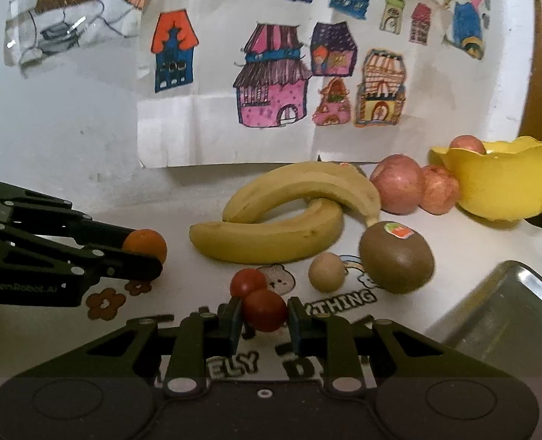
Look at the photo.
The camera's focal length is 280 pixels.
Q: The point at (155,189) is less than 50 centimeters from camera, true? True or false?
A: True
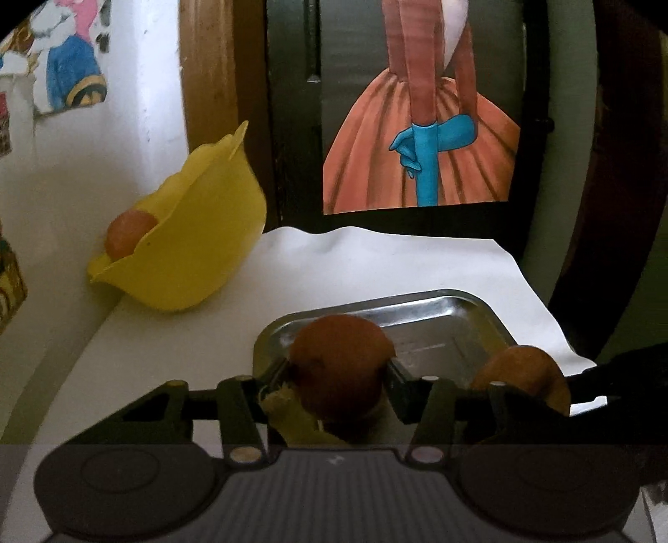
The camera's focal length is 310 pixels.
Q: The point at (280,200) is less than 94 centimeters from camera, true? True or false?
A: True
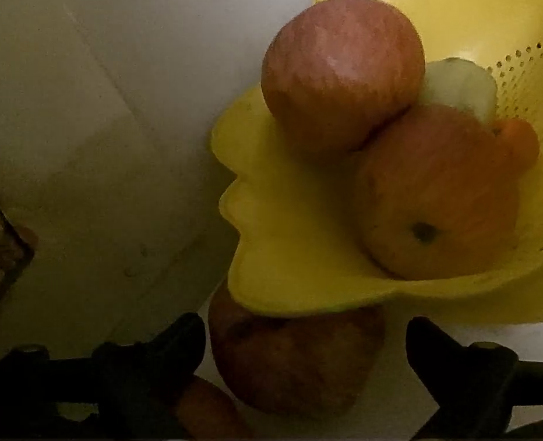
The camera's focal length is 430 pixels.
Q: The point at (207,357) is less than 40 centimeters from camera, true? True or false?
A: True
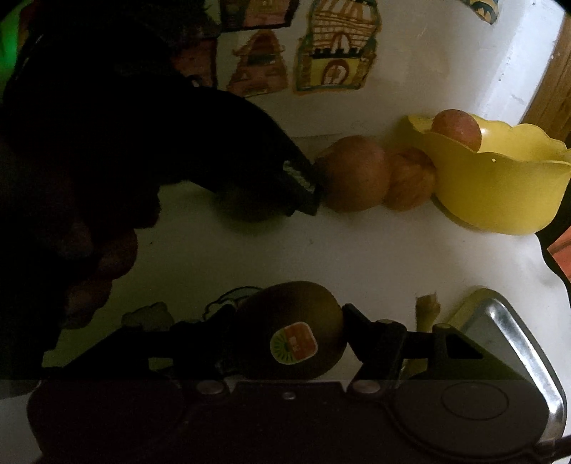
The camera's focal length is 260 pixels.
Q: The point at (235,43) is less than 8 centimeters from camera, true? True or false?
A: False
